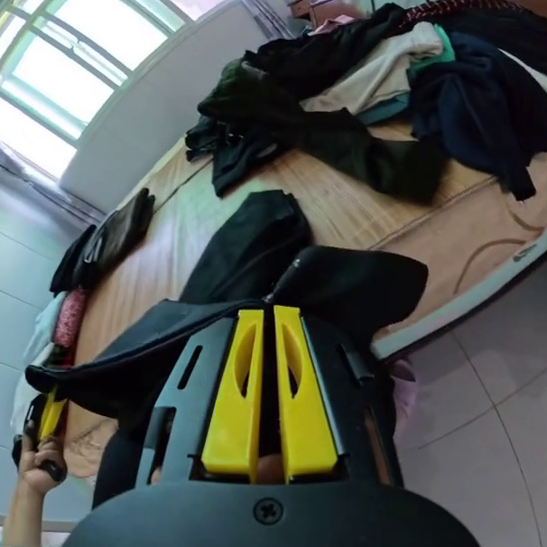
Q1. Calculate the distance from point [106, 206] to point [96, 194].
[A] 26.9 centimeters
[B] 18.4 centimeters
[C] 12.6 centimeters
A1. [B] 18.4 centimeters

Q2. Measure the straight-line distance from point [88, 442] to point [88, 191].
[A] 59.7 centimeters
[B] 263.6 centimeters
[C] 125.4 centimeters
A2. [B] 263.6 centimeters

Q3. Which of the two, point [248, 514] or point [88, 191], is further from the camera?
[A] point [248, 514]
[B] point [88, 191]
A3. [B] point [88, 191]

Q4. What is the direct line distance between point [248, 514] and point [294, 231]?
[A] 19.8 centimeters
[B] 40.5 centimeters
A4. [B] 40.5 centimeters

